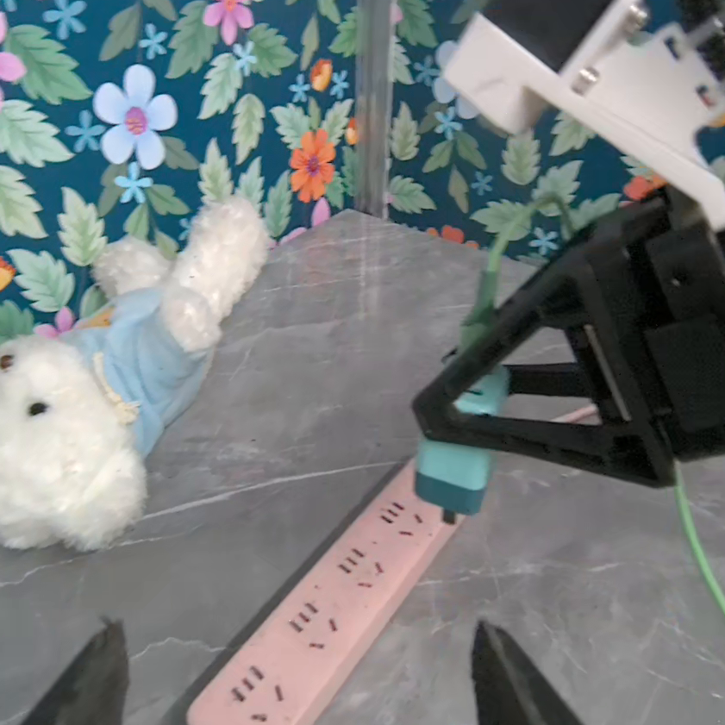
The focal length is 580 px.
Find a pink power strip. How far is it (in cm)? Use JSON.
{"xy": [270, 690], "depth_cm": 28.2}
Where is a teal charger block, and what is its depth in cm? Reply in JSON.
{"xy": [453, 468], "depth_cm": 22.0}
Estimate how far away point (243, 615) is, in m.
0.343
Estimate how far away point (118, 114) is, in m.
0.538
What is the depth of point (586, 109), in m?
0.166
